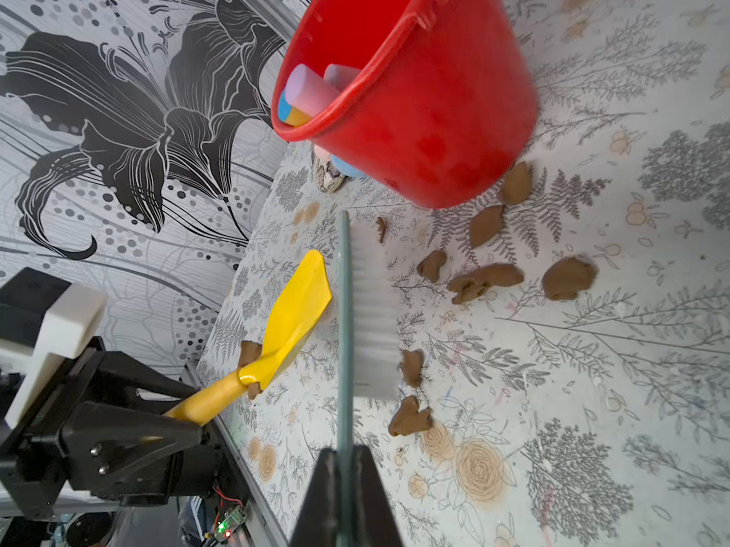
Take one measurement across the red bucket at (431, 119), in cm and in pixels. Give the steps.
Actual size ≈ 24.6 cm
Opposite edges: (305, 14), (533, 124)
Size in pixels = sqrt((533 - 305)^2 + (124 - 14)^2) = 253 px
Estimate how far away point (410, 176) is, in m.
0.310
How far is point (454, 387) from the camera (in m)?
0.293
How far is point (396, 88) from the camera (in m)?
0.228
